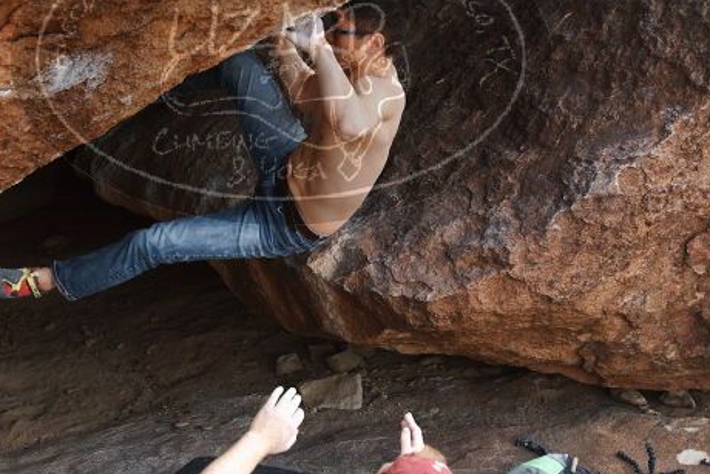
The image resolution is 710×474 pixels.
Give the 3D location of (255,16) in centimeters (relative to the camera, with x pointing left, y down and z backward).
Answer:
(28, -63, -308)

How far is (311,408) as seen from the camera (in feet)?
15.0

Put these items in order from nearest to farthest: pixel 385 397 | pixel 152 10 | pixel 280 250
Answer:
pixel 152 10 → pixel 280 250 → pixel 385 397

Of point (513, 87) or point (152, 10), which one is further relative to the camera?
point (513, 87)

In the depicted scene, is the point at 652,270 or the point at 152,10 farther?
the point at 652,270

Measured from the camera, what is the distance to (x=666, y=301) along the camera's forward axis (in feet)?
13.2

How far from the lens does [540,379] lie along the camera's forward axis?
4.63 metres

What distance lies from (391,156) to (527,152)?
517 millimetres

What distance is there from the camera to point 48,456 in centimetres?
413

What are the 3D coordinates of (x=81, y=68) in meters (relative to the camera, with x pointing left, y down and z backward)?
(0.76, -0.46, -2.95)

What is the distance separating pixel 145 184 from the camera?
4615 mm

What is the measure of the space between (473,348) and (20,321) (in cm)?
237

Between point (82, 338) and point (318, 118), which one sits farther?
point (82, 338)

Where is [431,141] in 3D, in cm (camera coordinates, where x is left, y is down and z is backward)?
(-28, -35, -401)

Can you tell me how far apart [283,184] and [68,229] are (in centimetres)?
294

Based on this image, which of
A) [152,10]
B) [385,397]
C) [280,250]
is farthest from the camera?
[385,397]

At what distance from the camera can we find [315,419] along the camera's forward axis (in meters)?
4.49

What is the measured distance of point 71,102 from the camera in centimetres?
305

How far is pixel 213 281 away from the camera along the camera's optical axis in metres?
5.58

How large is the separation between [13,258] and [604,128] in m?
3.32

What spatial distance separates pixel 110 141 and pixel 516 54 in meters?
1.88

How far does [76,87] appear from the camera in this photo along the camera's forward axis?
3.01m

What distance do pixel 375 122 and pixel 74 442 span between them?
200cm
